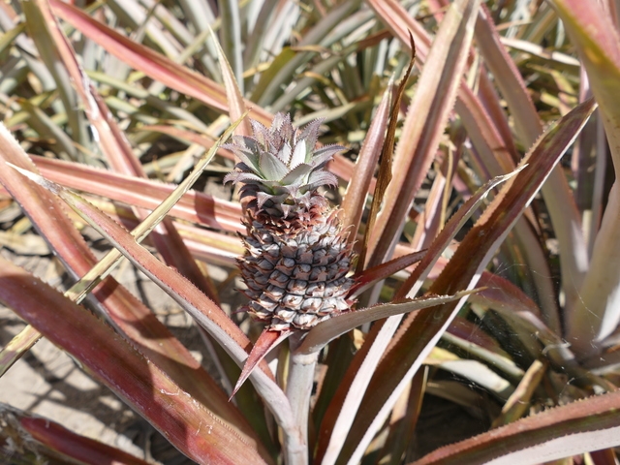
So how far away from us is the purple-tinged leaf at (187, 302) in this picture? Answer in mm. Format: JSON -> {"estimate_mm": 546}
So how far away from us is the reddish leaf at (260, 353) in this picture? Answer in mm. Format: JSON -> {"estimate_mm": 572}
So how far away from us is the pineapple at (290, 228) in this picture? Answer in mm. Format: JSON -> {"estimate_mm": 580}
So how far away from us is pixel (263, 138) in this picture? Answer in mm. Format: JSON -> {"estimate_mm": 587}
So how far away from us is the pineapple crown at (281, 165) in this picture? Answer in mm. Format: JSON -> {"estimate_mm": 561}
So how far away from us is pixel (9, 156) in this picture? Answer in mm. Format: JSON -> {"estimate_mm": 673}
